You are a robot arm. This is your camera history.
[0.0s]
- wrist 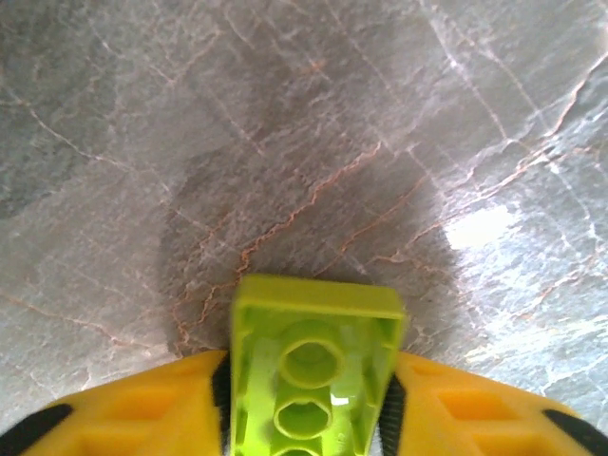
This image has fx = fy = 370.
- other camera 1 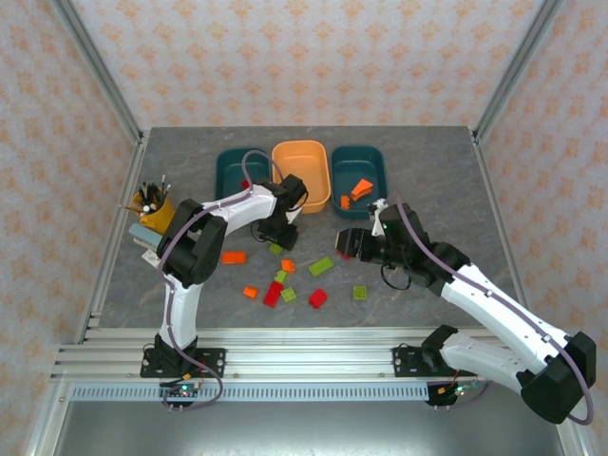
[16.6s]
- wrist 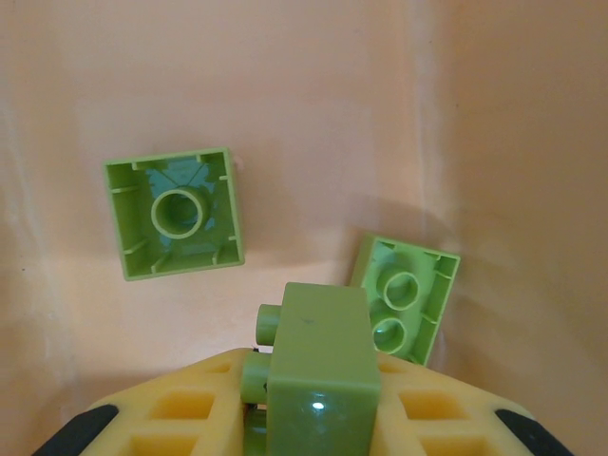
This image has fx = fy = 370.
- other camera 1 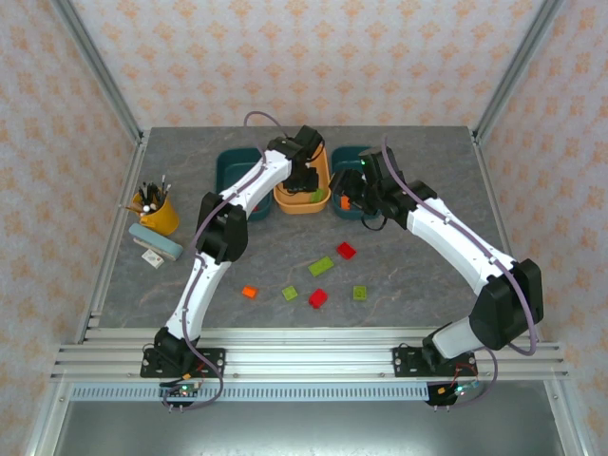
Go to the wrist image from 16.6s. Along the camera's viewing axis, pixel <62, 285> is 116 mm out.
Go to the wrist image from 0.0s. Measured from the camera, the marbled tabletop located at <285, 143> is 70 mm away.
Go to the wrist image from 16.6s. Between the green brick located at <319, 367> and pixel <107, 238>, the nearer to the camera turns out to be the green brick located at <319, 367>.
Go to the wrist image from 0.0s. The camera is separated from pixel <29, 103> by 67 mm.
